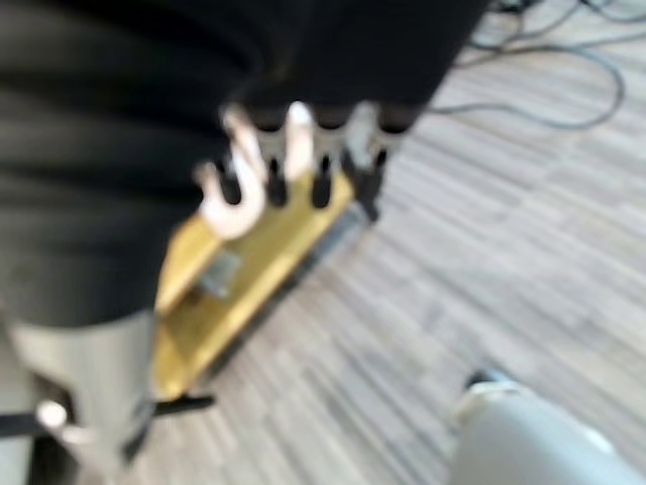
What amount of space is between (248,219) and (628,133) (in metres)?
0.65

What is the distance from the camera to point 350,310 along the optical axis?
25.01 inches

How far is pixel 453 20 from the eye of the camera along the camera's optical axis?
66 millimetres

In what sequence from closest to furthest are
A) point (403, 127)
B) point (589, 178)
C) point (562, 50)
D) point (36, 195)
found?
point (36, 195)
point (403, 127)
point (589, 178)
point (562, 50)

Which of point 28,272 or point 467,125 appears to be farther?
point 467,125

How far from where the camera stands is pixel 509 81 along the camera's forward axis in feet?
2.14

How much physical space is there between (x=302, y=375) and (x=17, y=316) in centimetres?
59.5

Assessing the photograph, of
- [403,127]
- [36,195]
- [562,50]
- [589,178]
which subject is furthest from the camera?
[562,50]

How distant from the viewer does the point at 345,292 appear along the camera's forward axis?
651 millimetres

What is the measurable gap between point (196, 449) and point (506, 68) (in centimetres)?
103.4

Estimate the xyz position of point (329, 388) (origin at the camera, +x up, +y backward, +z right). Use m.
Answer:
(-0.248, -0.606, 0.041)

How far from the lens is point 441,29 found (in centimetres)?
6.7

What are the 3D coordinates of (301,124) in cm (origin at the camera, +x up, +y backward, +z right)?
(17.0, -40.9, -0.9)

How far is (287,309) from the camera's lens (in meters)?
0.69

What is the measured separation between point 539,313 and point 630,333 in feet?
0.37

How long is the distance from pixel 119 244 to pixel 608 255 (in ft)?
2.16

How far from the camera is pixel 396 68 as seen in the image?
75mm

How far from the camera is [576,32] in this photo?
62.5cm

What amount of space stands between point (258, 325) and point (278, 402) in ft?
0.54

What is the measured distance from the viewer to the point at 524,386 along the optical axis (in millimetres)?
487

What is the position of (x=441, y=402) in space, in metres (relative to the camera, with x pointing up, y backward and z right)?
(-0.238, -0.527, 0.219)

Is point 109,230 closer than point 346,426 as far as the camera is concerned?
Yes
